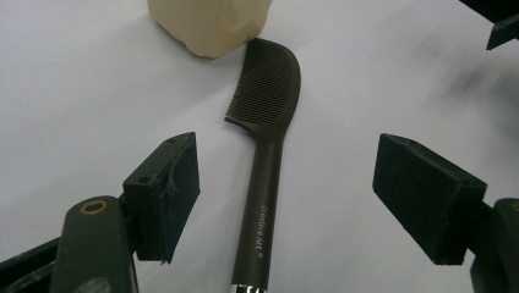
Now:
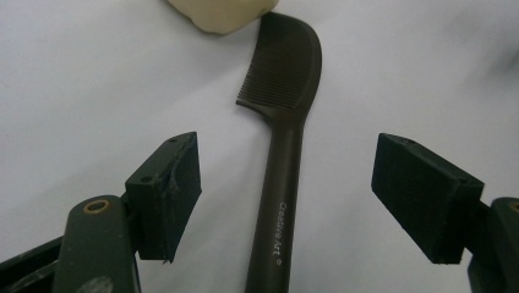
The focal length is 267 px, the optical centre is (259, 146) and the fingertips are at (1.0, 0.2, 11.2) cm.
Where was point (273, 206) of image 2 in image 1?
[256, 209]
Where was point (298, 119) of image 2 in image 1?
[278, 134]
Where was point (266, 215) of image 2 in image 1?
[250, 217]
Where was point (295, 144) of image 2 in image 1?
[276, 156]
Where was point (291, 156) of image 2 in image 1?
[272, 167]
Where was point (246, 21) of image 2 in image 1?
[234, 46]
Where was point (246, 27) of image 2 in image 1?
[234, 52]
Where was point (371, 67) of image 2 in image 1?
[345, 87]
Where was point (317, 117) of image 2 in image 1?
[296, 132]
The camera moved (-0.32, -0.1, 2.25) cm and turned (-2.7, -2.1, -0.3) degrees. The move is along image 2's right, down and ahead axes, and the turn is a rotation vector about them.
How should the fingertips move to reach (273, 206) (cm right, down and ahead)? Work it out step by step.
Match in image 1: (256, 209)
Lens distortion: small
With the camera's turn undone = (256, 209) rotated by (2.7, 2.1, 0.3) degrees = (265, 196)
Shift in y = 196 - 206 = -10 px
Pixels from centre = 196 - 146 = 50 px
Depth = (focal length * move down - pixels from centre * move ahead) / shift = (267 * (-0.1) - 50 * 2.25) / (-10) = (-26.7 - 112.5) / (-10) = -139.2 / (-10) = 13.9 cm
Right of the camera = (x - centre x) * depth / focal length = (273 - 259) * 13.9 / 267 = 0.7 cm
Down from the camera = (y - centre y) * depth / focal length = (206 - 146) * 13.9 / 267 = 3.1 cm
From the fingertips = (right, down, depth) - fingertips = (0.7, 3.1, 13.9) - (1.0, 0.2, 11.2) = (-0.3, 2.9, 2.7) cm
Would closing now pinch that exact spot? no
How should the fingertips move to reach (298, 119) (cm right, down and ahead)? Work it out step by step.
Match in image 1: (278, 134)
Lens distortion: small, but the point shifts too little to triangulate reliably
Depth: about 16.6 cm
Right of the camera = (x - centre x) * depth / focal length = (298 - 259) * 16.6 / 267 = 2.4 cm
Down from the camera = (y - centre y) * depth / focal length = (119 - 146) * 16.6 / 267 = -1.7 cm
From the fingertips = (right, down, depth) - fingertips = (2.4, -1.7, 16.6) - (1.0, 0.2, 11.2) = (1.4, -1.9, 5.4) cm
Would closing now pinch that exact spot? no
